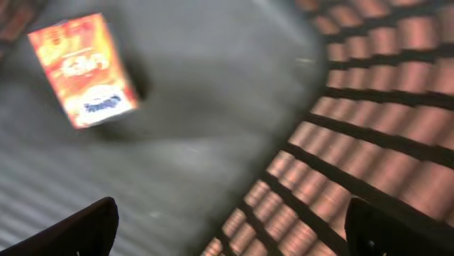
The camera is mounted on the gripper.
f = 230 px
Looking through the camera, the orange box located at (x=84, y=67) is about 16.9 centimetres away.
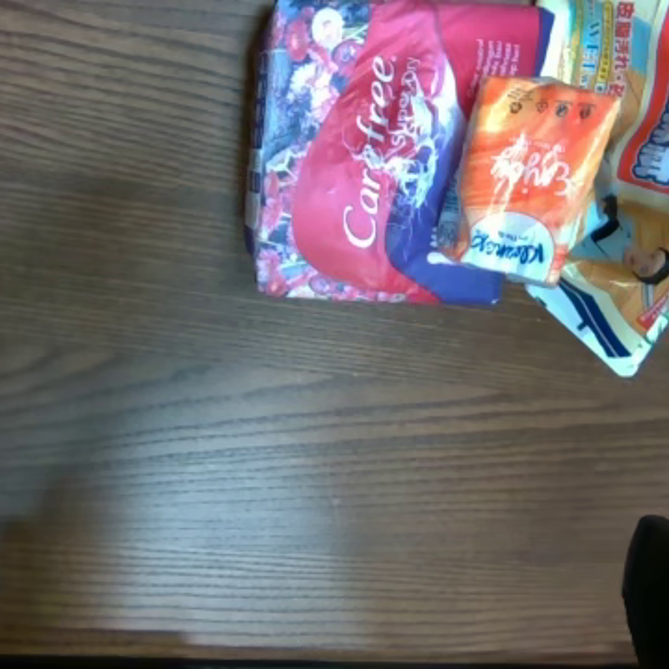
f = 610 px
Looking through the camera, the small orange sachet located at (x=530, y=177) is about 23.2 centimetres away.
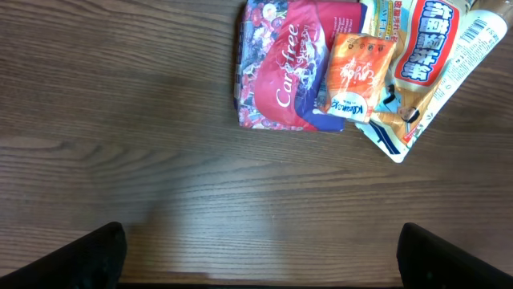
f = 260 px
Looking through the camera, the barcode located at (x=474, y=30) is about 28.2 centimetres away.
